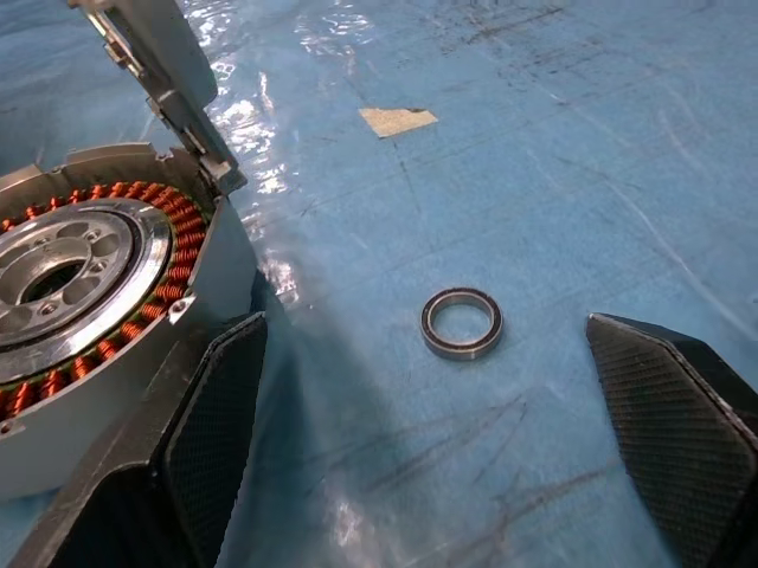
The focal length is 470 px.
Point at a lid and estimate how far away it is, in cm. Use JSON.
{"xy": [151, 42], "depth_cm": 8.9}
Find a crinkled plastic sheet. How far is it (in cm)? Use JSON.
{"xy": [580, 180], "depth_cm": 14.9}
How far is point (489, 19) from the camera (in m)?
0.251
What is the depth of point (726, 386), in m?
0.066
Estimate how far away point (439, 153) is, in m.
0.170
